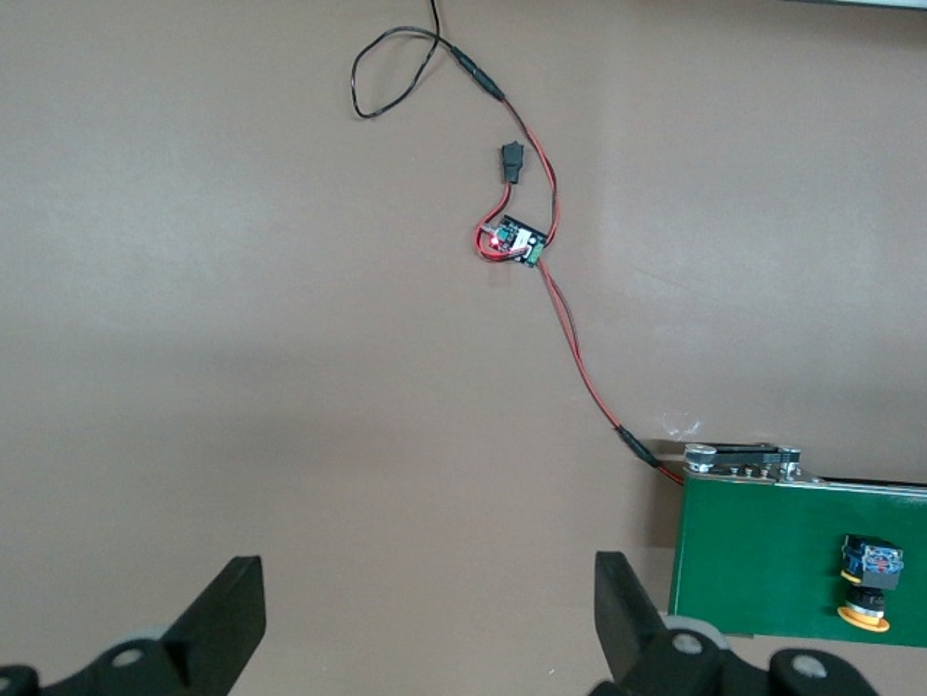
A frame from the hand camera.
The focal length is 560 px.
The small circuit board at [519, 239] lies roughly 43.2 cm from the fingertips.
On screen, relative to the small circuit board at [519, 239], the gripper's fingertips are lower.
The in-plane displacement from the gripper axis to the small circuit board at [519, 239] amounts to 6.0 cm right and 14.0 cm up.
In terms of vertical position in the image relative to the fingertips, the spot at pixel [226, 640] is further down.
